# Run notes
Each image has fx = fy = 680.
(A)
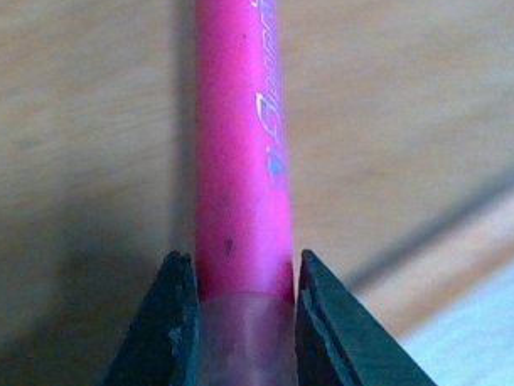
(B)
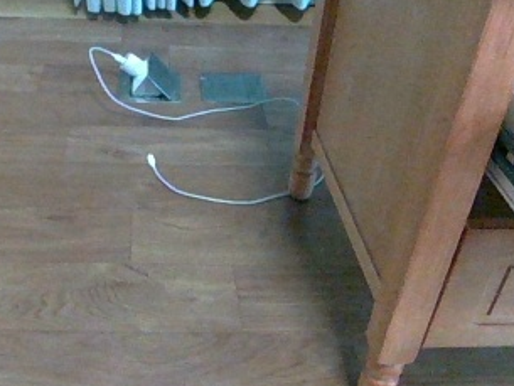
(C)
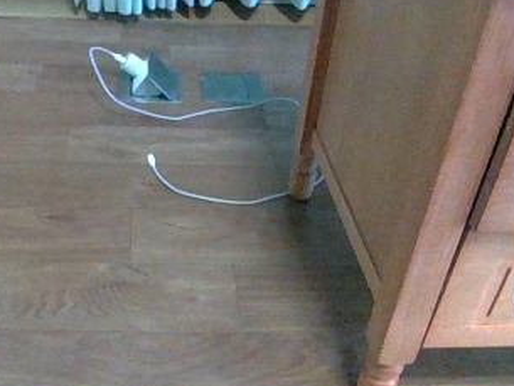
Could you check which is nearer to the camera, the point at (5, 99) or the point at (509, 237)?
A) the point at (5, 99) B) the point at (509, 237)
B

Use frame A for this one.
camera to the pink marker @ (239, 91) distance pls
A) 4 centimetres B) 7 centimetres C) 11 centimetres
C

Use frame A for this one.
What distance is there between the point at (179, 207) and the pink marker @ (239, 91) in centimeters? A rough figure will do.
3 centimetres.

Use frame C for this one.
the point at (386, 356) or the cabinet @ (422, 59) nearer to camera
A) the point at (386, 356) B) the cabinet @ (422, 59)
B

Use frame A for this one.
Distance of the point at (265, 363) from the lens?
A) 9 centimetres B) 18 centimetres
A

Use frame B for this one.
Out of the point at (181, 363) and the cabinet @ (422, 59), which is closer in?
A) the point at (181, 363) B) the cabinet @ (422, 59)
B

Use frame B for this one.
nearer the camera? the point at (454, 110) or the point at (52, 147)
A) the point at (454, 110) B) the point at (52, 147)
A

